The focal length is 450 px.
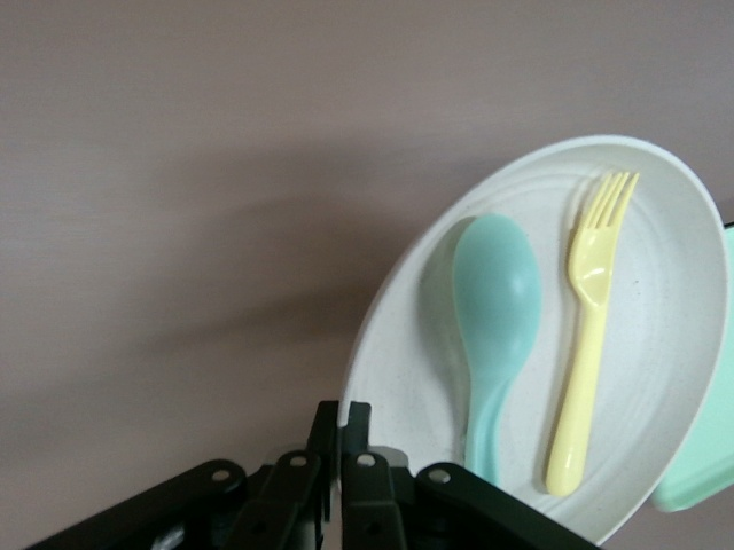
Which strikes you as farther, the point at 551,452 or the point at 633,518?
the point at 633,518

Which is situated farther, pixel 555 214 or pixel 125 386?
pixel 125 386

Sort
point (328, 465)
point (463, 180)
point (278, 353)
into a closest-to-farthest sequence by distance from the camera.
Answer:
point (328, 465)
point (278, 353)
point (463, 180)

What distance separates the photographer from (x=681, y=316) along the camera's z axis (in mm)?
216

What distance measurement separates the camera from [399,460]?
14.3 centimetres

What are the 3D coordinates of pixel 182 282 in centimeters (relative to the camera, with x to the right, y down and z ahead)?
(-10.2, 0.1, 24.1)

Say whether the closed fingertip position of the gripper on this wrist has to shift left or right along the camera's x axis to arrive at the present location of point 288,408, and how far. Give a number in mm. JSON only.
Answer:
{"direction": "left", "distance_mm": 40}

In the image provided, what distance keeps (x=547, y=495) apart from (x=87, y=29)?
1.040 ft

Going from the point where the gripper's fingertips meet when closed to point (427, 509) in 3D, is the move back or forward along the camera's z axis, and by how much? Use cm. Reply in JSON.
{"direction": "back", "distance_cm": 5.7}

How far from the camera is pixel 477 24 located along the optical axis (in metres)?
0.28

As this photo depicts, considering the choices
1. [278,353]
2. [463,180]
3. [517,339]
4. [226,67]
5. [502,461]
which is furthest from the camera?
[463,180]

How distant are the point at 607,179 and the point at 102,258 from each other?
0.784ft

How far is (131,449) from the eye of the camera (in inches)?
9.66

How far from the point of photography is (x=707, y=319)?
214 millimetres

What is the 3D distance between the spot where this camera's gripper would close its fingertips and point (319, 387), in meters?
0.12

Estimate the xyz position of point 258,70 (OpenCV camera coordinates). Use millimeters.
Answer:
(-60, -112, 236)

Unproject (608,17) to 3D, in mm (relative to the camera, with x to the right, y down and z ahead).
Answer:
(168, -185, 310)

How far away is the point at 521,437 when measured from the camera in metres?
0.21

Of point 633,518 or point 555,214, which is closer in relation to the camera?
point 555,214

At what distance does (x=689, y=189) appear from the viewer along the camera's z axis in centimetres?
18.3

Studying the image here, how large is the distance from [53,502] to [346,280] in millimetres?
199

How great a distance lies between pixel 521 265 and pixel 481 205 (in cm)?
2.6

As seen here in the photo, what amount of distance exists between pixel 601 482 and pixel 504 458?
62 mm

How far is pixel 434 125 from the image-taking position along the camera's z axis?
277 mm

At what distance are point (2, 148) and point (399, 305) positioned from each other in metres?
0.20

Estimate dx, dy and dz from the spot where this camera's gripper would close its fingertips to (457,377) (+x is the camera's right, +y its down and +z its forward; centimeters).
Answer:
(4.6, -2.2, 1.8)

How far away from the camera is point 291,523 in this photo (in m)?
0.09
